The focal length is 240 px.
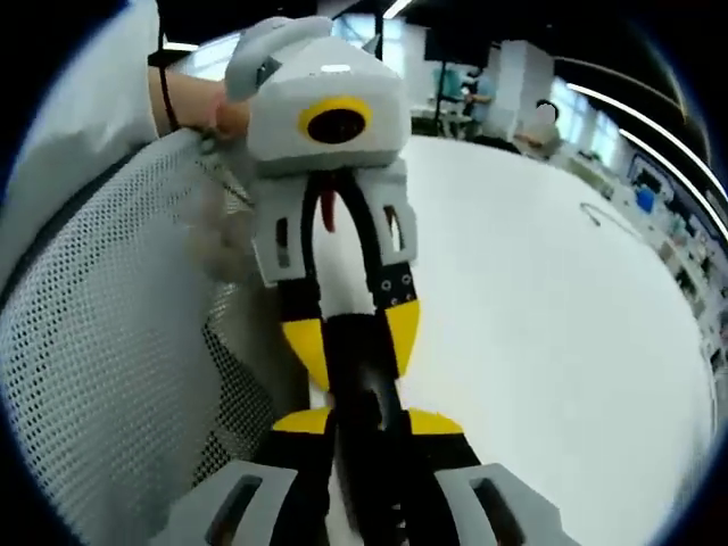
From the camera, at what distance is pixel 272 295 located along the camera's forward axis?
0.646ft

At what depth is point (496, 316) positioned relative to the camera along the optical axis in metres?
0.183

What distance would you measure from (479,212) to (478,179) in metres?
0.158

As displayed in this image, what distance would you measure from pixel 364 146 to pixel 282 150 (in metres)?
0.037

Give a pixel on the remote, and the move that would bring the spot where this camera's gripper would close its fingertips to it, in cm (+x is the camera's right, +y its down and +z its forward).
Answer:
(364, 377), offset (-1.2, -0.9, 0.0)

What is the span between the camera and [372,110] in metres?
0.071

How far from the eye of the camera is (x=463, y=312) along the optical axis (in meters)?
0.186

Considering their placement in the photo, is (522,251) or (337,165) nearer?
(337,165)

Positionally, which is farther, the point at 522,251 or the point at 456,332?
the point at 522,251

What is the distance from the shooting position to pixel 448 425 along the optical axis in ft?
0.272

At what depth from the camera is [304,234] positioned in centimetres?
12.4

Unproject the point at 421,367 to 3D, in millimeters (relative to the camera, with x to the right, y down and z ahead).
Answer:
(38, 50, 154)

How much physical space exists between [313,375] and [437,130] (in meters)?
2.279

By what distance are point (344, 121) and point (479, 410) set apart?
0.173m

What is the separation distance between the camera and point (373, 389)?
123 millimetres

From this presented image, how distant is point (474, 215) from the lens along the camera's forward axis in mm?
292

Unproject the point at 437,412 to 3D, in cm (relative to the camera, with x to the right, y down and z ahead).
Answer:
(4.5, 7.5, 13.3)
